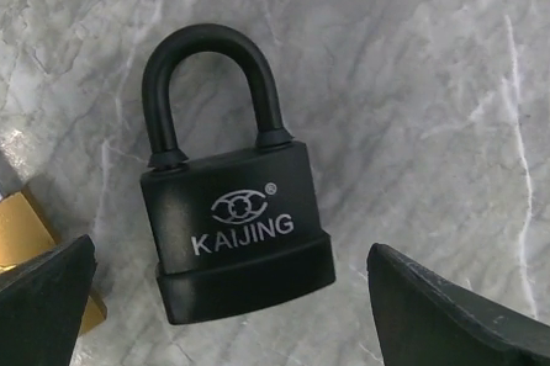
Suppose something hits the brass padlock near (10, 232) on the side next to the black padlock near (241, 238). Does the brass padlock near (10, 232) move left or right in the image?
left
Sweeping a vertical line from the image's left edge toward its right, would it reach the black padlock near (241, 238) before the brass padlock near (10, 232)?
no
